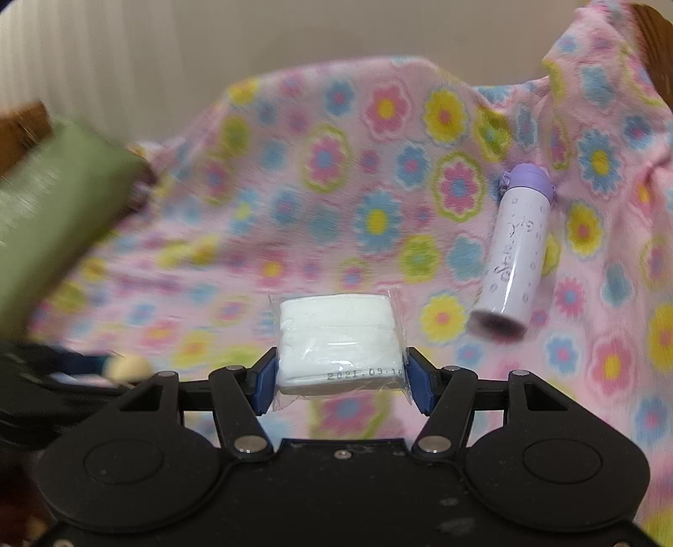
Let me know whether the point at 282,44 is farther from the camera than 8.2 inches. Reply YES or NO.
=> YES.
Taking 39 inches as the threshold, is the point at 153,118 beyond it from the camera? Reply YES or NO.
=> NO.
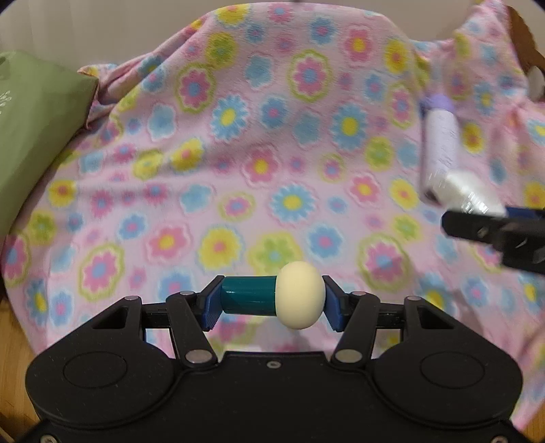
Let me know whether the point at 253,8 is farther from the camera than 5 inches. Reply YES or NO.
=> YES.
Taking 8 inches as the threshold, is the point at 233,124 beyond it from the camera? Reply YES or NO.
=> YES.
